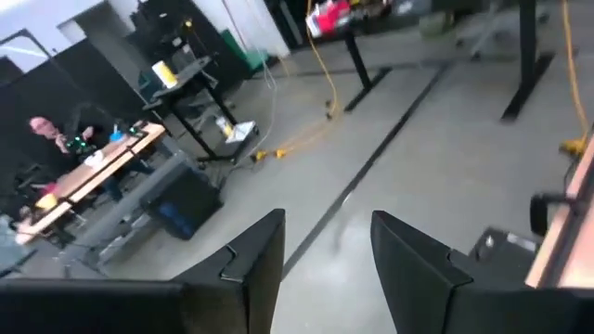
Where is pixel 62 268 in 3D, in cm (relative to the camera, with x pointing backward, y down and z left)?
(-295.7, 98.0, 236.0)

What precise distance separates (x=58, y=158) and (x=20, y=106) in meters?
0.50

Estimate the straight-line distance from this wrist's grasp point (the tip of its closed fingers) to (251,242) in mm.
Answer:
40

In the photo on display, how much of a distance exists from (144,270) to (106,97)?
6.663ft

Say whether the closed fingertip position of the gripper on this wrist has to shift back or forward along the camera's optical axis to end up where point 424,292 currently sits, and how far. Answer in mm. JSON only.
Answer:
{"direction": "back", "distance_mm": 40}

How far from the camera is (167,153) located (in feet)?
8.44

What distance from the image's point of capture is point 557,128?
5.465ft

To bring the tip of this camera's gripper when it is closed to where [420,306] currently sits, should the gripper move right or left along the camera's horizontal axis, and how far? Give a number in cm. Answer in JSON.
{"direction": "right", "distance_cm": 1.9}

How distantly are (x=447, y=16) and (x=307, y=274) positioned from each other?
9.664ft

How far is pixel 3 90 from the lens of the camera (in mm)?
2438

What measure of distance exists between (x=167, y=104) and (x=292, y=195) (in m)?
1.51

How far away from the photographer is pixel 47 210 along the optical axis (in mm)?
2135

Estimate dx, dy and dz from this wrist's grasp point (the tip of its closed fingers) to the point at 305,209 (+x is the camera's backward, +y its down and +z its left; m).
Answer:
(-2.048, 0.260, -0.033)

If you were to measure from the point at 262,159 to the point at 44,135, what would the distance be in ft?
5.93

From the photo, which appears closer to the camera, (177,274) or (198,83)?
(177,274)

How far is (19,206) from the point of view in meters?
2.19

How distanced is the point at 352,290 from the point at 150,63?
2.39 metres

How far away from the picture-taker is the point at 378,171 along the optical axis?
209.8cm

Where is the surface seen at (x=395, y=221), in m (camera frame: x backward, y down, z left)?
(-0.095, 0.016, -0.030)

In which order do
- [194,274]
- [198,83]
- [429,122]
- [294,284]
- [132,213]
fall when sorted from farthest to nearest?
[198,83]
[132,213]
[429,122]
[294,284]
[194,274]

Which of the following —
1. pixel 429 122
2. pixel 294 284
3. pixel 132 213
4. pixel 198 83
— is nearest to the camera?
pixel 294 284

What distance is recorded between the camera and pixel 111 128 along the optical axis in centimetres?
271.4

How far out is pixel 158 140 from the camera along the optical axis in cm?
246.0

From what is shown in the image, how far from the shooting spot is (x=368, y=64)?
3.38 meters

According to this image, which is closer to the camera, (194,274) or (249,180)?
(194,274)

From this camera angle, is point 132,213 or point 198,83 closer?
point 132,213

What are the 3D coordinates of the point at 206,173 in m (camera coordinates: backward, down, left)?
(-3.230, 0.031, 1.003)
